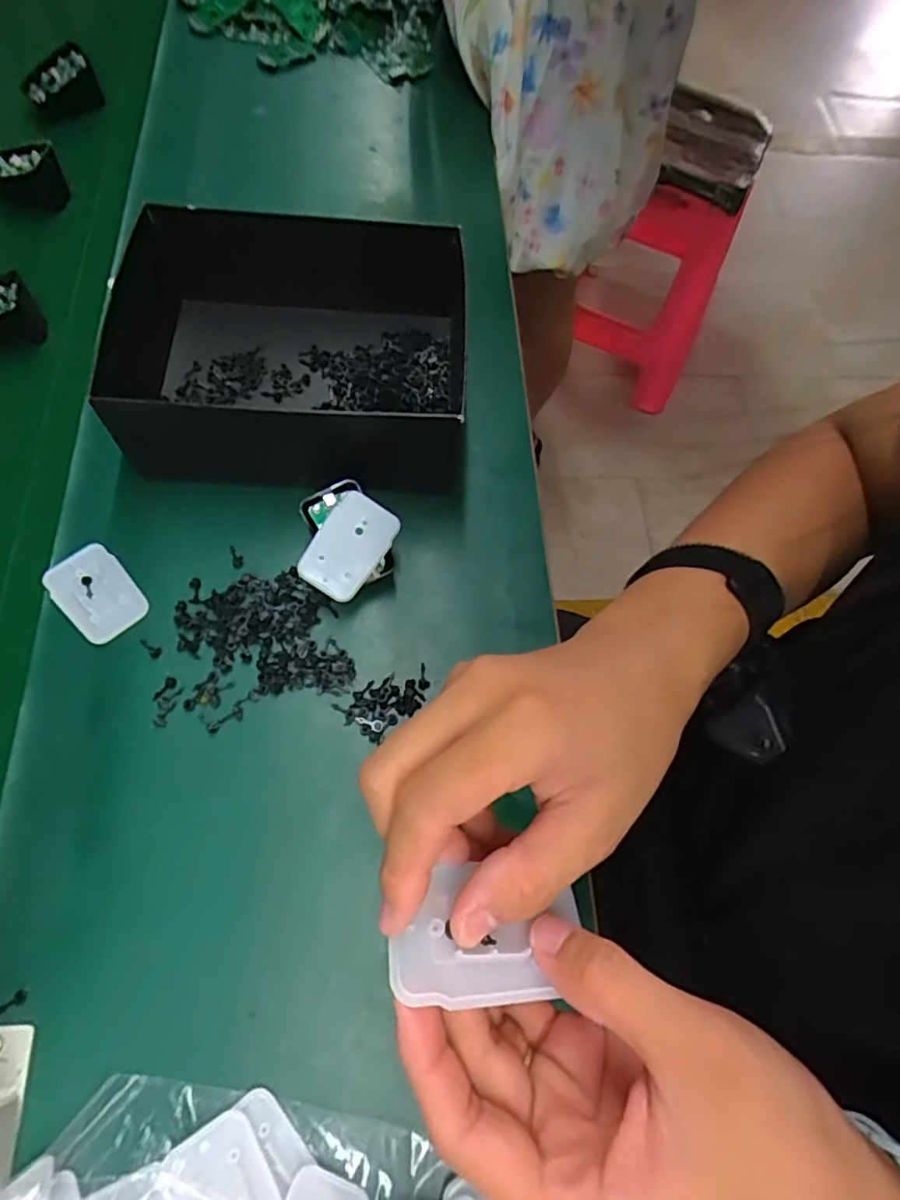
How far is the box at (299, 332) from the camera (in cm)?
46.1
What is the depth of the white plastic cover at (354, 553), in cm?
41.2
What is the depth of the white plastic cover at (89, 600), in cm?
41.2
